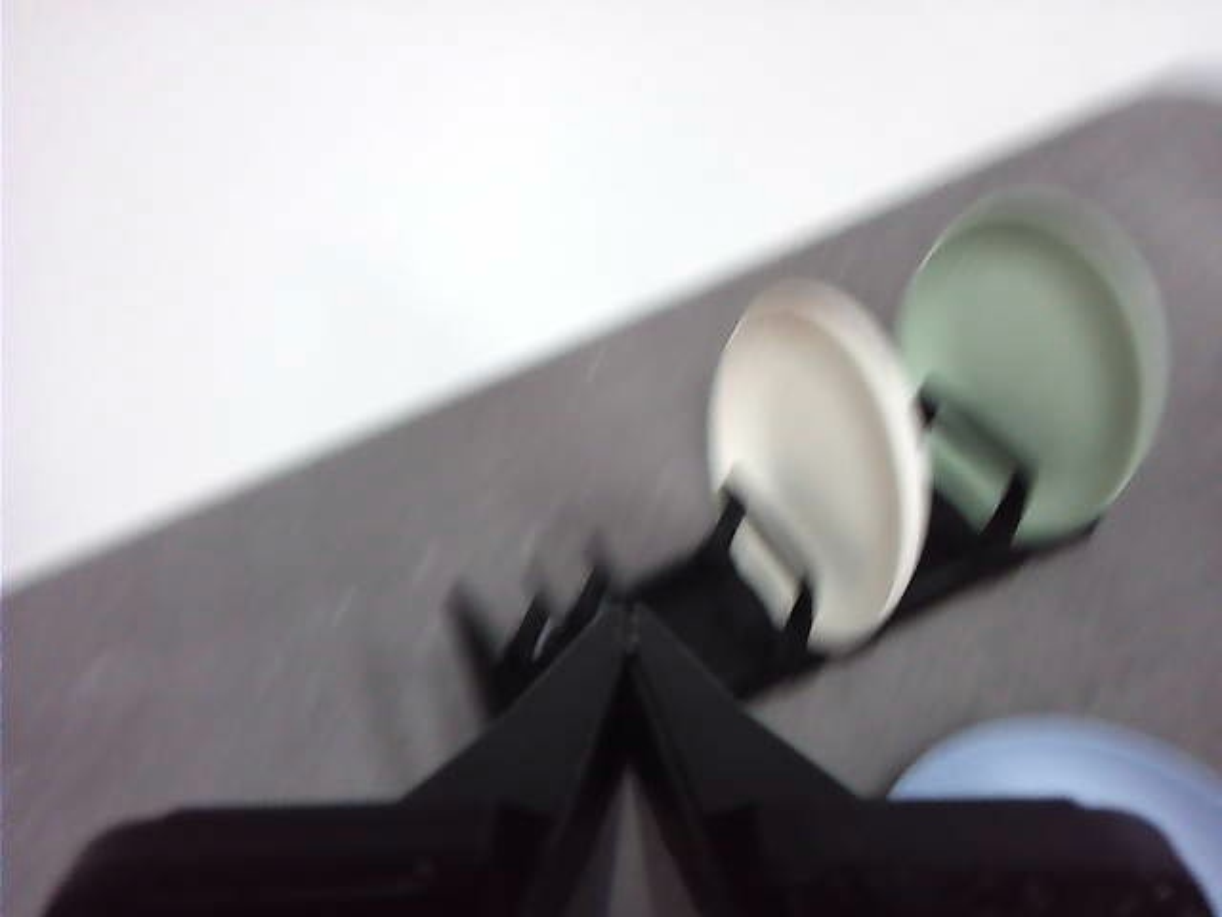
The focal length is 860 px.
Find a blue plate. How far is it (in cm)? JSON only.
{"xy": [1089, 763], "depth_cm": 45.5}
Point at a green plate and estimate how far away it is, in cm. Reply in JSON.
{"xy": [1028, 314], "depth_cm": 53.8}
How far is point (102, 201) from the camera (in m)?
0.630
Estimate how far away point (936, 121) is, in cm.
88.6
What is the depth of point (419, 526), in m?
0.708
